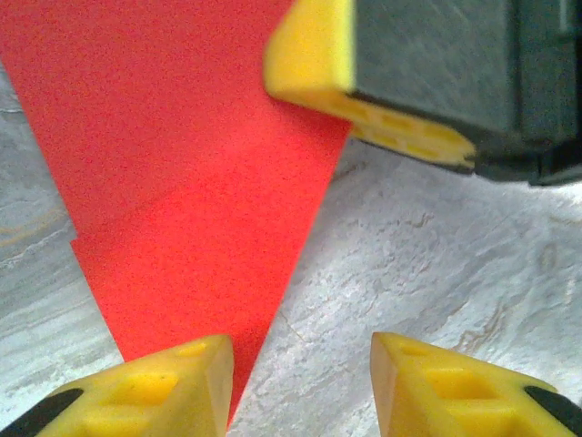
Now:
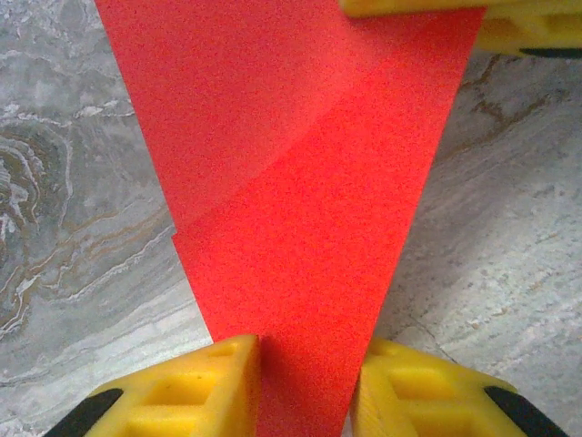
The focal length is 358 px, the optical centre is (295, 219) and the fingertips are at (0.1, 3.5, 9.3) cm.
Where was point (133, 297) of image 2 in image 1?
[3, 303]
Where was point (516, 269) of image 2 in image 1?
[336, 272]
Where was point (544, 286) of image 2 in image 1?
[350, 282]
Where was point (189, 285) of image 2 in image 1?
[87, 289]
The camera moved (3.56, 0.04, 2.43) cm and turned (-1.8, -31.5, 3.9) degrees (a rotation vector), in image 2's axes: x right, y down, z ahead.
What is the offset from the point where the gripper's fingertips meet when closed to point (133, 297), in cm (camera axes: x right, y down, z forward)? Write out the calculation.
In image 1: (3, 303)
Lens distortion: small
Without the rotation = (3, 303) rotated by (1.8, 31.5, -3.9) degrees = (252, 284)
Parallax in x = 252 - 133 = 119 px
Pixels from centre = 252 - 295 = -43 px
Depth = (focal length * move right - pixels from centre * move ahead) / parallax = (358 * 3.56 - (-43) * 2.43) / 119 = (1274.48 - (-104.49)) / 119 = 1378.97 / 119 = 11.6 cm
Right of the camera = (x - centre x) * depth / focal length = (133 - 295) * 11.6 / 358 = -5.2 cm
Down from the camera = (y - centre y) * depth / focal length = (297 - 219) * 11.6 / 358 = 2.5 cm
From the fingertips = (right, down, depth) - fingertips = (-5.2, 2.5, 11.6) - (0.1, 3.5, 9.3) = (-5.3, -1.0, 2.3) cm
Would the fingertips close on that exact spot? no
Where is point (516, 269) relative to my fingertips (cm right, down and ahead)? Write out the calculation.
In image 1: (336, 272)
Lens distortion: small
Without the rotation = (336, 272) rotated by (1.8, 31.5, -3.9) degrees = (579, 261)
Parallax in x = 579 - 516 = 63 px
Pixels from centre = 579 - 295 = 284 px
Depth = (focal length * move right - pixels from centre * move ahead) / parallax = (358 * 3.56 - 284 * 2.43) / 63 = (1274.48 - 690.12) / 63 = 584.36 / 63 = 9.3 cm
Right of the camera = (x - centre x) * depth / focal length = (516 - 295) * 9.3 / 358 = 5.7 cm
Down from the camera = (y - centre y) * depth / focal length = (269 - 219) * 9.3 / 358 = 1.3 cm
From the fingertips = (right, down, depth) - fingertips = (5.7, 1.3, 9.3) - (0.1, 3.5, 9.3) = (5.6, -2.2, 0.0) cm
Would the fingertips close on that exact spot? no
